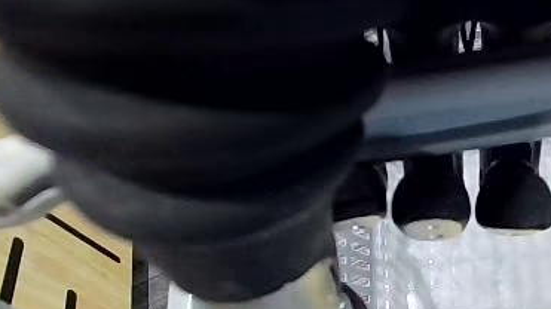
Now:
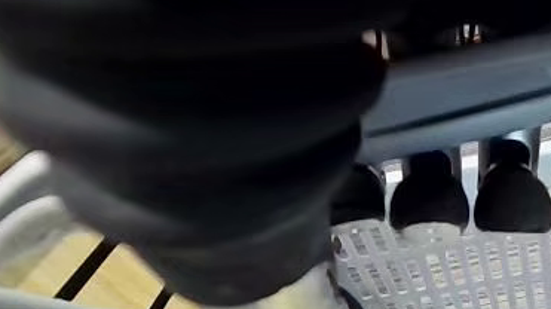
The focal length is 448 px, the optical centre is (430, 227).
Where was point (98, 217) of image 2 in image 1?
on the gripper
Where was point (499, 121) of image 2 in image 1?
moved
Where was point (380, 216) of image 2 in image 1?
on the gripper
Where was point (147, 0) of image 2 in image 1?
on the gripper
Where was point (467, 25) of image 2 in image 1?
on the gripper
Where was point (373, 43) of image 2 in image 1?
on the gripper
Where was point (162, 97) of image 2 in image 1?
on the gripper
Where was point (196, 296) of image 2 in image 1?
on the gripper
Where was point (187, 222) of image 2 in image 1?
on the gripper
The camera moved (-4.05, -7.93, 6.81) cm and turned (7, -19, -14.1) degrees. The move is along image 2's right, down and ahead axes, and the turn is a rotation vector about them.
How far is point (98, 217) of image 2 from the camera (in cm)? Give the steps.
In image 1: it moves with the camera, so can't triangulate
Depth by eye ≈ 5.3 cm
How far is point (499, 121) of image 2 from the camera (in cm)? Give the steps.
In image 1: it moved, so can't triangulate
Depth by eye ≈ 7.3 cm
